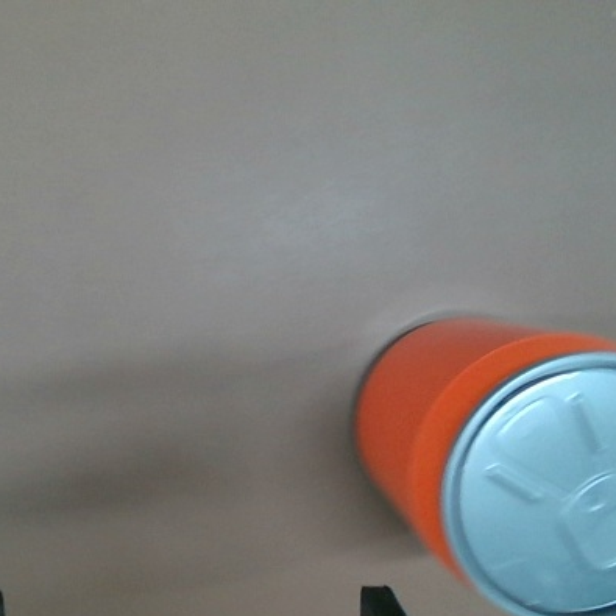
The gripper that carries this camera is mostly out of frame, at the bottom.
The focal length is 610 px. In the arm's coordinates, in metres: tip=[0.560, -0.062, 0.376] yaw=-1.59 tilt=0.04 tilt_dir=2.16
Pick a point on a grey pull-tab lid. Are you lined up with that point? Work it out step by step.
Grey pull-tab lid: pixel (579, 495)
Where the gripper would land: (220, 385)
Error right in the picture: about 0.210 m
Error up in the picture: about -0.034 m
Picture right, in the arm's axes = (cos(yaw), sin(yaw)) = (cos(-1.59), sin(-1.59)) = (-0.019, -1.000)
Picture up, in the arm's axes = (-sin(yaw), cos(yaw)) = (1.000, -0.019)
Move = error right * picture right + error up * picture up = 0.210 * (-0.019, -1.000) + (-0.034) * (1.000, -0.019) = (-0.038, -0.209) m
New position = tip + move = (0.560, -0.062) + (-0.038, -0.209) = (0.522, -0.271) m
Length of the move = sqrt((-0.038)^2 + (-0.209)^2) = 0.212 m
Lined up (within 0.02 m)? 0.212 >= 0.02, so no
